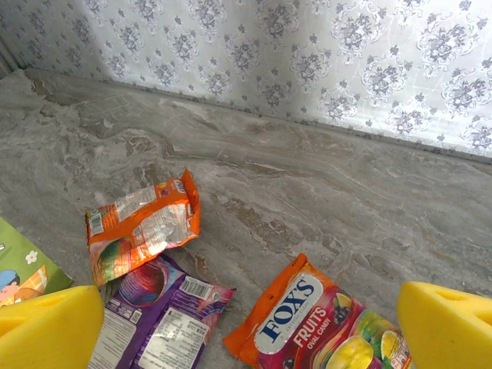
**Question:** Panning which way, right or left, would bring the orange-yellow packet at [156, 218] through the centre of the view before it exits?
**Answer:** left

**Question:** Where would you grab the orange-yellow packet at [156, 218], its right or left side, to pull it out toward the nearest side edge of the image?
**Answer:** left

